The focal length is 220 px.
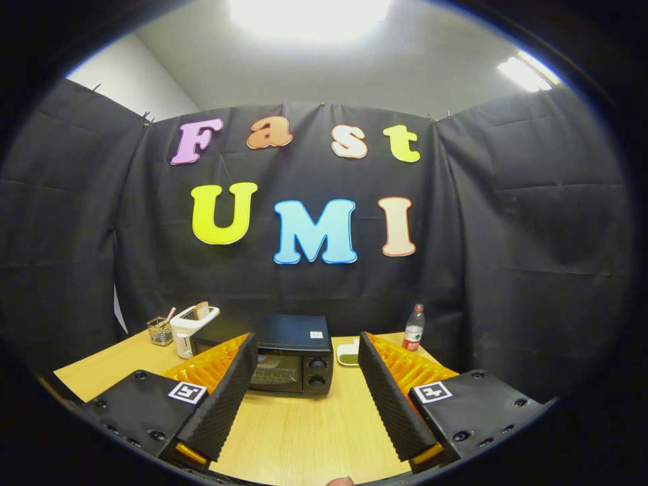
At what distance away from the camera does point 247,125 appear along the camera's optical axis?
105.0cm

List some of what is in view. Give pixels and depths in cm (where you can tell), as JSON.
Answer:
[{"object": "small white dish", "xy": [348, 355], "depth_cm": 61.7}, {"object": "toaster oven", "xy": [290, 354], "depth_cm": 42.2}, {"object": "white pop-up toaster", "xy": [187, 329], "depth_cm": 52.5}, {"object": "clear plastic bottle", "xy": [413, 328]}, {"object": "small wire-mesh holder", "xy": [160, 330]}]

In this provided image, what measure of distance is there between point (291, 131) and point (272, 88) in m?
1.462

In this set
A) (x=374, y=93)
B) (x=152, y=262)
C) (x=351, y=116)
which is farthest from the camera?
(x=374, y=93)

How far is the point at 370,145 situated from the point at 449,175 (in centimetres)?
47.2

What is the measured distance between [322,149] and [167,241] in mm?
965

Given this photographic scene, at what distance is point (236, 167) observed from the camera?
100.4 cm

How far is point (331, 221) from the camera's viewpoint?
3.290 ft

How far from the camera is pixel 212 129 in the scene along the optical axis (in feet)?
3.382

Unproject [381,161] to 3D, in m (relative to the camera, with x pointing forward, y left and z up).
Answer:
(1.083, -0.307, 0.498)

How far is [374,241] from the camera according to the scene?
1.011m

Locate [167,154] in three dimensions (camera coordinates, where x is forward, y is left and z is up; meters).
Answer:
(0.968, 0.912, 0.621)

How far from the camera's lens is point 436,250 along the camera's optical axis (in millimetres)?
996

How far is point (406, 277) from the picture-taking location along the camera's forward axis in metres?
1.002

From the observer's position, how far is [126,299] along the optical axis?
2.682ft

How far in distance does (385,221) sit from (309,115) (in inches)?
33.04

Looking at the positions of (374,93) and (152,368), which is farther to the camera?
(374,93)

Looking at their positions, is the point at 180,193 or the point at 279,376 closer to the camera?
the point at 279,376
